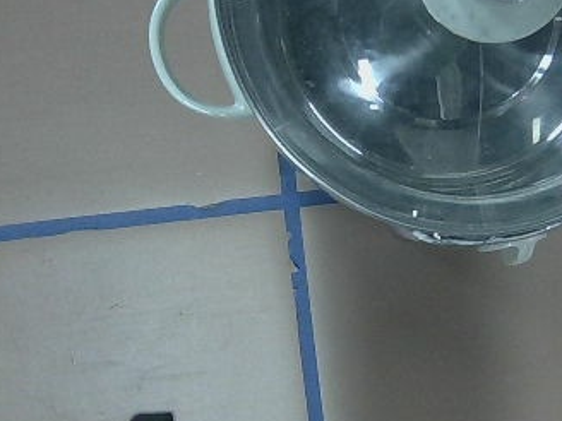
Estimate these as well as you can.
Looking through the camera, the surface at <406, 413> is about 52 centimetres away.
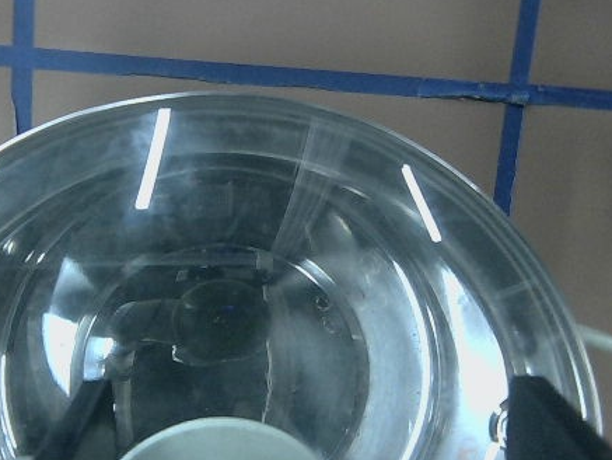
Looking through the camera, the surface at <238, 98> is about 19 centimetres away.
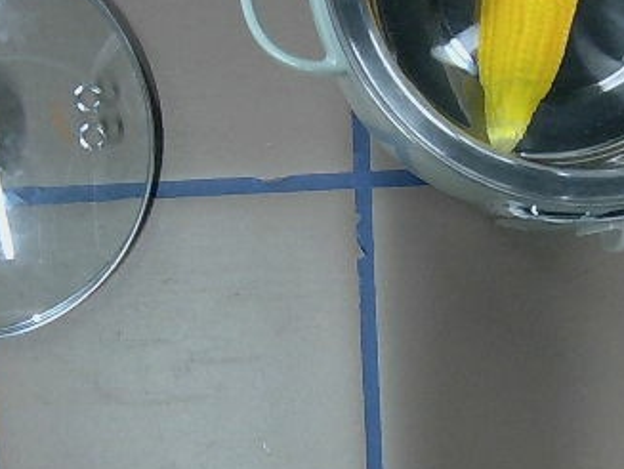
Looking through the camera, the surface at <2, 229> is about 54 centimetres away.
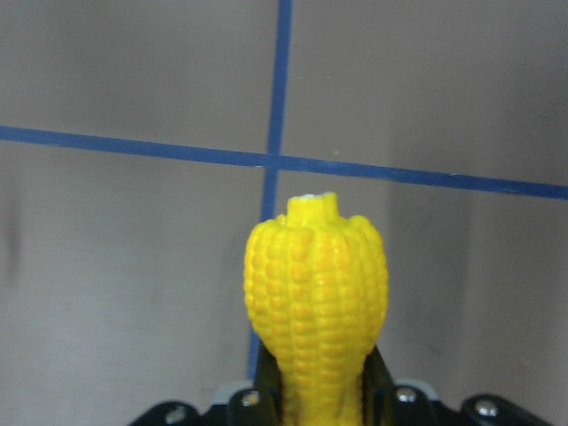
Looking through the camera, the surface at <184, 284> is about 30 centimetres away.
